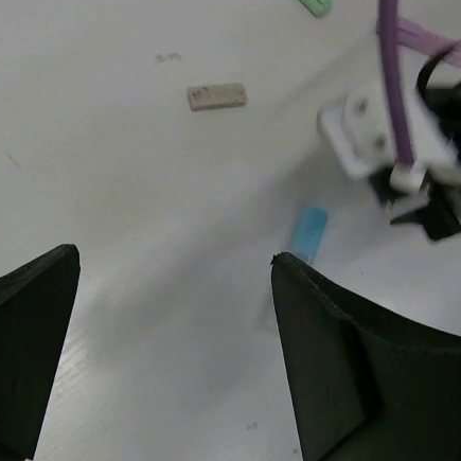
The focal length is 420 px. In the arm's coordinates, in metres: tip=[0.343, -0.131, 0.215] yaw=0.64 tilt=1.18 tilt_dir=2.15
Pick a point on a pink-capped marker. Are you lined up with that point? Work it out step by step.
Pink-capped marker: at (414, 37)
Going straight down, the gripper lands at: (148, 302)
Offset right in the picture ≈ 0.276 m
Offset up in the picture ≈ 0.284 m
Picture right, in the arm's axes = (cos(yaw), sin(yaw)) = (cos(0.64), sin(0.64)) = (0.802, 0.597)
Picture up, in the arm's axes = (-sin(yaw), cos(yaw)) = (-0.597, 0.802)
Move = offset right * picture right + offset up * picture up = 0.276 * (0.802, 0.597) + 0.284 * (-0.597, 0.802) = (0.052, 0.393) m
New position = tip + move = (0.343, -0.131) + (0.052, 0.393) = (0.395, 0.262) m
Length of the move = sqrt(0.052^2 + 0.393^2) = 0.396 m
Lined up (within 0.02 m)? 0.396 >= 0.02, so no
